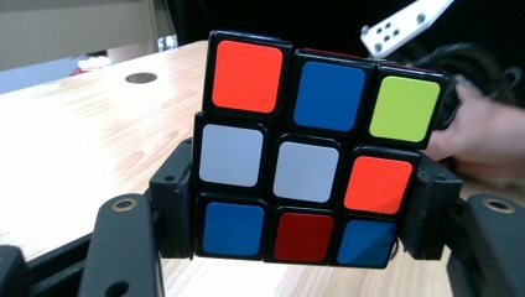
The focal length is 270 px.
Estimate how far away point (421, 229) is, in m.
0.075
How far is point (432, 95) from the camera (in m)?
0.072
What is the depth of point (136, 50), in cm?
180.0
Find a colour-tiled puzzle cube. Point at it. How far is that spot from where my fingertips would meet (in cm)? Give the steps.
Where the fingertips would meet: pixel (285, 166), depth ≈ 11.4 cm
Colour-tiled puzzle cube: pixel (313, 120), depth ≈ 7.4 cm
Forward = object depth - fingertip depth = 7.4 - 11.4 = -4.0 cm
Right of the fingertips ≈ 0.5 cm
Down from the fingertips ≈ -1.5 cm
Straight-line distance = √(forward² + right² + down²) = √((-4.0)² + 0.5² + (-1.5)²) = 4.3 cm
